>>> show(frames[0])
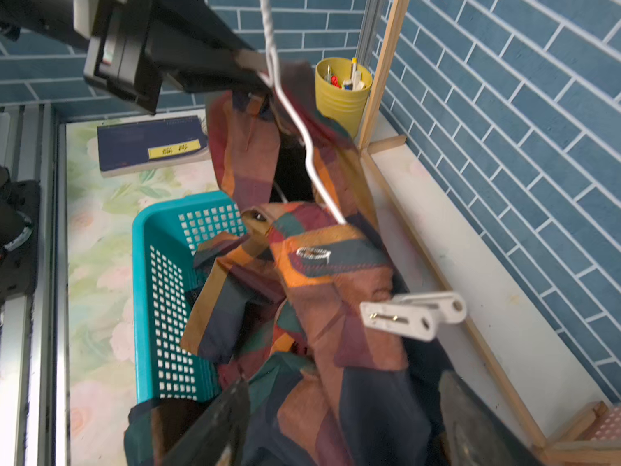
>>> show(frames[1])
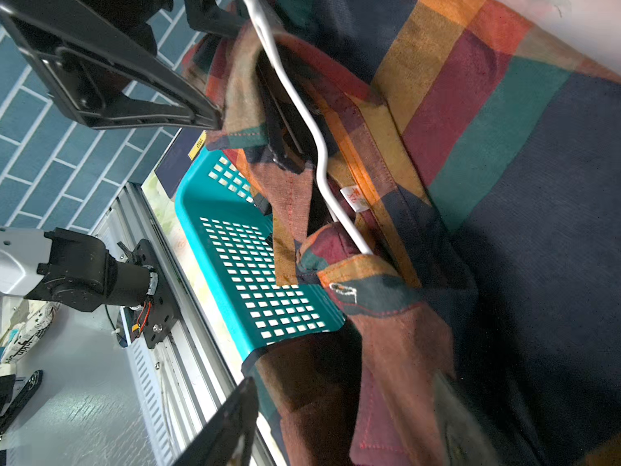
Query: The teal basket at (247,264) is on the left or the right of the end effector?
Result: left
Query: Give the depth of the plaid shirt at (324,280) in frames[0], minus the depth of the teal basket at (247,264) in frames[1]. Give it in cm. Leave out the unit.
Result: -12.5
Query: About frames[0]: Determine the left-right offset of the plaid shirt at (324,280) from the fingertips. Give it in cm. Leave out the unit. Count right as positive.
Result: -0.9
